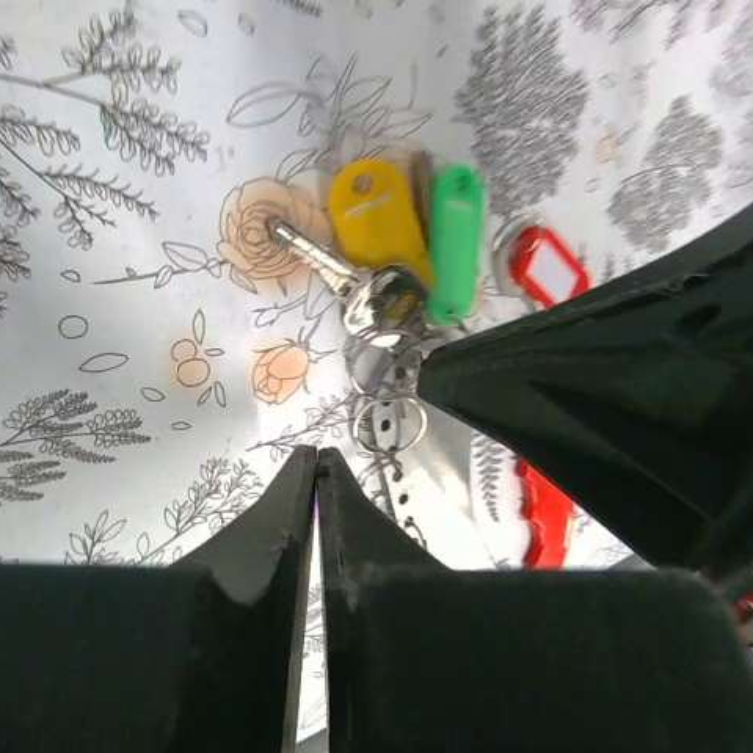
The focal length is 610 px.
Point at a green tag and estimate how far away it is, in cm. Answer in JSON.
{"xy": [457, 195], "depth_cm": 18.3}
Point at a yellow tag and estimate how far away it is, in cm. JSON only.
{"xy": [371, 204], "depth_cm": 16.5}
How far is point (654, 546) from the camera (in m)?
0.141
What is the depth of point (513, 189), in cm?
20.3
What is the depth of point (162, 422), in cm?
16.0
